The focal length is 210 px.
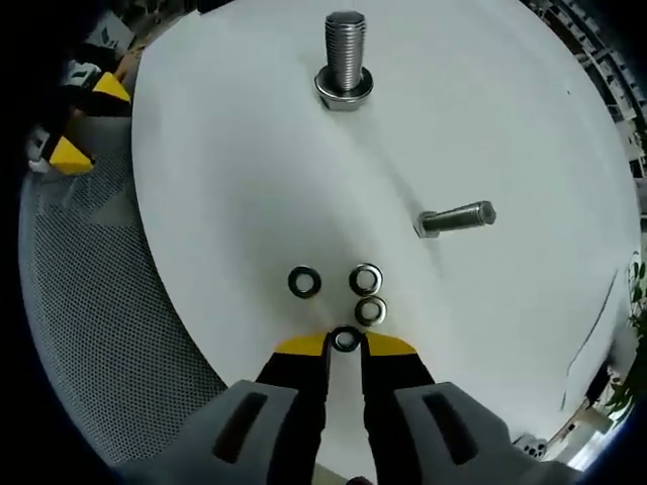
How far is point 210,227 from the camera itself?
12.5 cm

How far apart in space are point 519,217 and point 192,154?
257 millimetres

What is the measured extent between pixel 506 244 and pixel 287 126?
177mm

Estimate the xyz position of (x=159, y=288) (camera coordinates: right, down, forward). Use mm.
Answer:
(-146, 39, 127)

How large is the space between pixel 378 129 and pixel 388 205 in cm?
5.1

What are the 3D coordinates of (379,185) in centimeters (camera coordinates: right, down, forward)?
(2.6, -3.3, 12.3)

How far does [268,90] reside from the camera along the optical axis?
124mm

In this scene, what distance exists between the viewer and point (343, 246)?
12.4 centimetres

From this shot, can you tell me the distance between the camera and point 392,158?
12.3 cm

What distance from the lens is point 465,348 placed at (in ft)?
0.402

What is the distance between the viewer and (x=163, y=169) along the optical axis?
0.414 ft

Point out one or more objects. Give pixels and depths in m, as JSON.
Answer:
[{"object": "table", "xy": [234, 202], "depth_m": 0.125}, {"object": "washer", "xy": [346, 340], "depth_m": 0.123}]

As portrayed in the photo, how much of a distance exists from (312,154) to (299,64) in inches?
3.43

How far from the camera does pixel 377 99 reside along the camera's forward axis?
0.123 metres

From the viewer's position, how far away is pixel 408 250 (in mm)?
123
